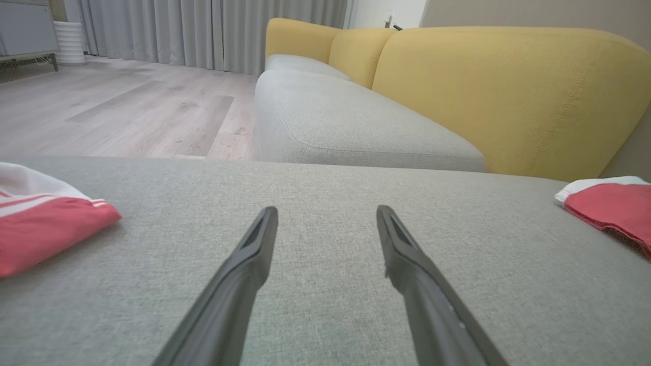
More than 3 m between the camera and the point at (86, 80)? no
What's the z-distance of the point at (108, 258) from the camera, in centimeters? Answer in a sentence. Relative to the camera, the point at (108, 258) sits at a depth of 14.6 cm.
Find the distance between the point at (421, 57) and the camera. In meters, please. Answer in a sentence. The point at (421, 57) is at a depth of 1.053 m.
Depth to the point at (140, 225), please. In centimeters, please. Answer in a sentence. The depth of the point at (140, 225) is 17.3 cm.
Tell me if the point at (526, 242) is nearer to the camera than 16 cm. no
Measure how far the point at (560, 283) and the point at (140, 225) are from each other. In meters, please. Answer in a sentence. distance from the point at (560, 283) to the point at (140, 225) is roughly 0.320 m
